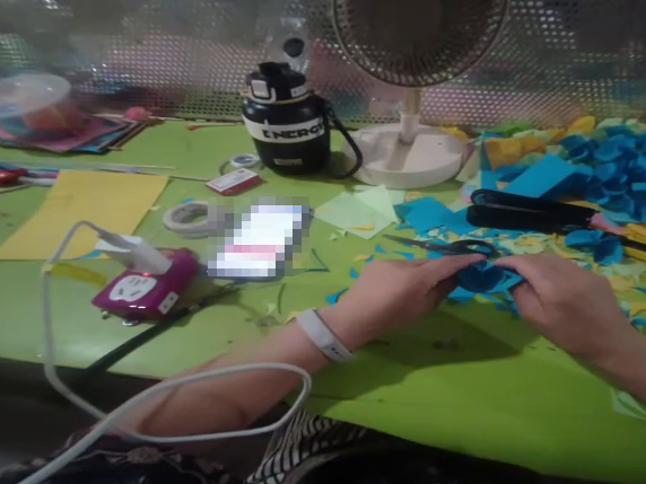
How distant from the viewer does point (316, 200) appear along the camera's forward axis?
510 mm

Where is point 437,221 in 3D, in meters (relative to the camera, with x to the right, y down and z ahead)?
(0.150, -0.036, 0.447)

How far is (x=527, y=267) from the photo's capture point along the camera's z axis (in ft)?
0.798

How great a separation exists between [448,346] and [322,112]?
0.424 metres

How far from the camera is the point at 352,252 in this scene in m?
0.422

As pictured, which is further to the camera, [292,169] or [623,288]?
[292,169]

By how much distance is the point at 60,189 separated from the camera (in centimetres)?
57.5

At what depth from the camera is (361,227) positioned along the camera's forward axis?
17.91 inches

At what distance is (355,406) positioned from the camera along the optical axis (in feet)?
0.904

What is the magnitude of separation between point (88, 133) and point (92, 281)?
1.973 feet

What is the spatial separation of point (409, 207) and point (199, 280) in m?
0.288

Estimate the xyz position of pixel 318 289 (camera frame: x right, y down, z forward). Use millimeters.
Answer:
(-4, 69, 383)

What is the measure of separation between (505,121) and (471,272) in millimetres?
477

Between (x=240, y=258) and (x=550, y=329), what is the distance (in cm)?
32.9

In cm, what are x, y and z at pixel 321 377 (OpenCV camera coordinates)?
(-0.1, 15.9, 30.4)

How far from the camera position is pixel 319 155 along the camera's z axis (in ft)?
1.758

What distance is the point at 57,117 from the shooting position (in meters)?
0.684

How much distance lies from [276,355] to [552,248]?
1.156 feet

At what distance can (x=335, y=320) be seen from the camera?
276mm
